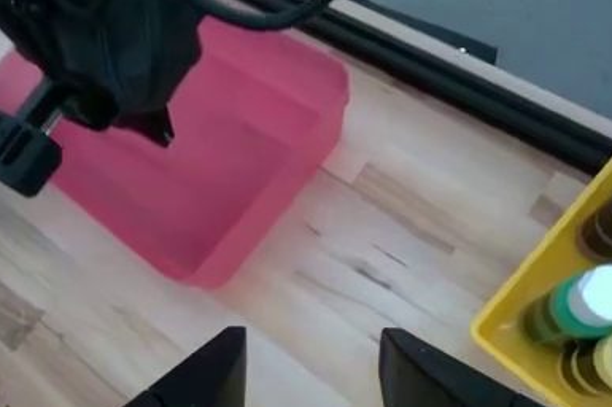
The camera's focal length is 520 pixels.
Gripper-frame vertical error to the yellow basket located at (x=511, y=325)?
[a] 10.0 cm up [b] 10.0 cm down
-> b
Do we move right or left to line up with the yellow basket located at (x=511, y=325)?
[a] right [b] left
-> a
